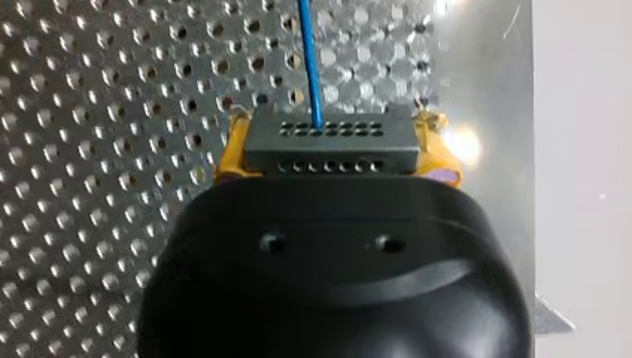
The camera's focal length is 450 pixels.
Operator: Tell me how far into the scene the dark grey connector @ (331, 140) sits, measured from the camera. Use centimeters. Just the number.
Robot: 12
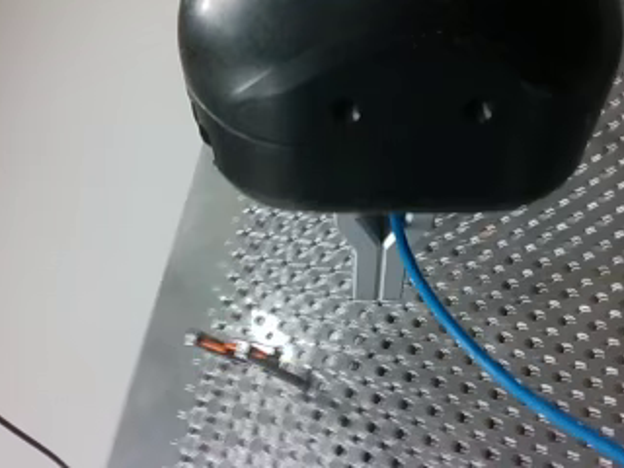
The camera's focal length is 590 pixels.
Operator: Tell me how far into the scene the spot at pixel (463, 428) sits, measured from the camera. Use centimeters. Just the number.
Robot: 40
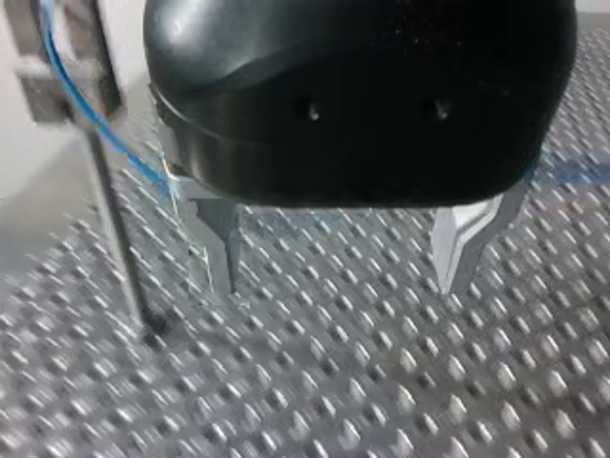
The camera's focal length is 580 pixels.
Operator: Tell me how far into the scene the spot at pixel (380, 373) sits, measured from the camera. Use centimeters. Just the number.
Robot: 25
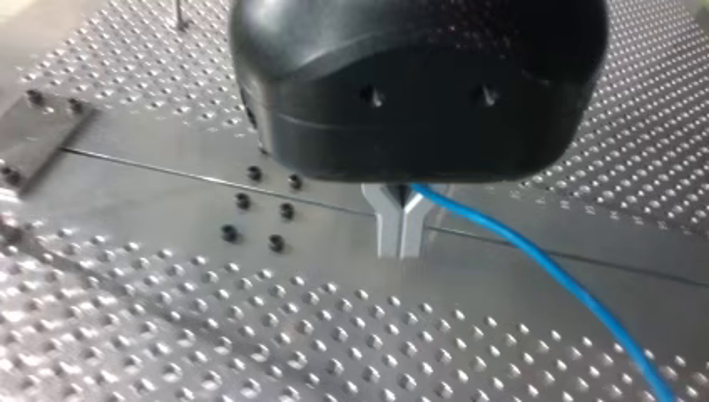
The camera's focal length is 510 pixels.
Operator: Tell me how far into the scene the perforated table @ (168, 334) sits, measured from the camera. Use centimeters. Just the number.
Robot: 27
